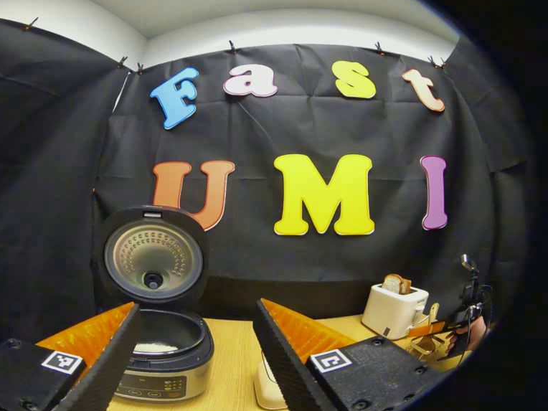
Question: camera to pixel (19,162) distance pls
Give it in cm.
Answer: 38.4 centimeters

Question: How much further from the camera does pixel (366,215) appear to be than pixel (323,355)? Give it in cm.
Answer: 62.8 centimeters

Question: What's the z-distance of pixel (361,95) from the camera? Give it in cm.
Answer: 75.5 centimeters

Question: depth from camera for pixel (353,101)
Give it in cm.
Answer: 75.9 centimeters

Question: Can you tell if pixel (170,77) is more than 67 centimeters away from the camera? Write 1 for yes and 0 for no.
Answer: 1

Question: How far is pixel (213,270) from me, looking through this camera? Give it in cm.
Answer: 70.7 centimeters

